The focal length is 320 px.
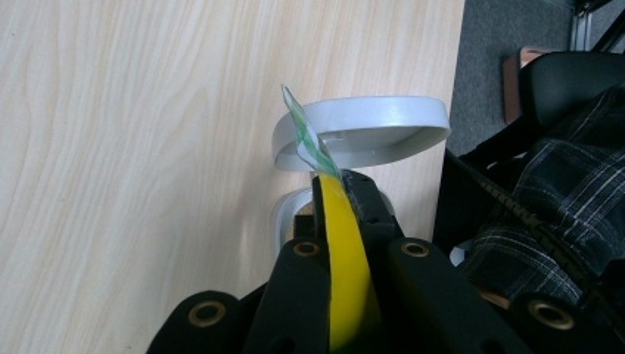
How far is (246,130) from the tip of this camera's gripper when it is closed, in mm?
189

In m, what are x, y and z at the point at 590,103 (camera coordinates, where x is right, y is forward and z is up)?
(0.262, 0.297, 0.068)

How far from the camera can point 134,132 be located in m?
0.265

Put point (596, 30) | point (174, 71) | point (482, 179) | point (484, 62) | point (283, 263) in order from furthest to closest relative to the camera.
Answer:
point (596, 30) > point (484, 62) > point (482, 179) > point (174, 71) > point (283, 263)

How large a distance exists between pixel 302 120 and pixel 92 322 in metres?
0.259

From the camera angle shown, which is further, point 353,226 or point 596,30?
point 596,30

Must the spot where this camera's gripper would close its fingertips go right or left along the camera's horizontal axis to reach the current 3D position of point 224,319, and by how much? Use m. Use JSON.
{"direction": "left", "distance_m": 0.026}

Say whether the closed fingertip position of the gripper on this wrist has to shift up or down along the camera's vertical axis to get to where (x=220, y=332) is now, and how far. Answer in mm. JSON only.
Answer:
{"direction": "down", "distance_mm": 19}

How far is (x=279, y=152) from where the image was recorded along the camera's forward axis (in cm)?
11.7

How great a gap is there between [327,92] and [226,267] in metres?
0.182

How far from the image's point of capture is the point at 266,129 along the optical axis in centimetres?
28.6

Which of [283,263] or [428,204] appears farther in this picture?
[428,204]

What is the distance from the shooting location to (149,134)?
0.267 m

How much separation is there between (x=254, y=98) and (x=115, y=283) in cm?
19.0

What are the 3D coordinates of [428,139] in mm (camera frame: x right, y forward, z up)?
(54, 147, 17)

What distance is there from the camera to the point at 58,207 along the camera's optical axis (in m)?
0.249

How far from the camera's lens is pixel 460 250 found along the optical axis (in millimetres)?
351

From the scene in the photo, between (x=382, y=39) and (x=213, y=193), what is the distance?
0.223 meters

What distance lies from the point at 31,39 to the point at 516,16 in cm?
141.2

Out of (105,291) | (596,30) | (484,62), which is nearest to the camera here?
(105,291)

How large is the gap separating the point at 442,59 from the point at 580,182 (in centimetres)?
16.7

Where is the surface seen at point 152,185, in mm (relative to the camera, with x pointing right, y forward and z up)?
(-131, 263, -7)

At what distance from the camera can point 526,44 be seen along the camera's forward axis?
1.157m

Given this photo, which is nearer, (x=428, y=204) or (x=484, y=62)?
(x=428, y=204)

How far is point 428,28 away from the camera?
13.01 inches

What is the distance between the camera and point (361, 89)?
12.18 inches

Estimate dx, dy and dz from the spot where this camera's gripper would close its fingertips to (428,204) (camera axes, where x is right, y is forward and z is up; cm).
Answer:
(10.3, 19.6, -2.1)
